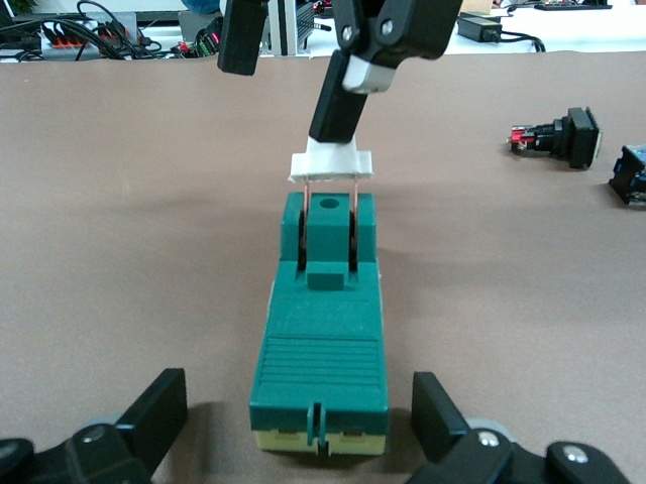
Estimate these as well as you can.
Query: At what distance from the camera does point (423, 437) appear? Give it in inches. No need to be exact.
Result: ~5 in
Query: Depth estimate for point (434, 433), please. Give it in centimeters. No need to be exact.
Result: ~13 cm
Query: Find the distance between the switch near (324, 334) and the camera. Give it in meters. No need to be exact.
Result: ~0.14 m
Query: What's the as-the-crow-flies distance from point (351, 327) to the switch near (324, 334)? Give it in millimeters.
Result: ~10 mm
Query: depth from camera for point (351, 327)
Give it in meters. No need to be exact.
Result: ~0.14 m
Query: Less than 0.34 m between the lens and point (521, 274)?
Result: Yes
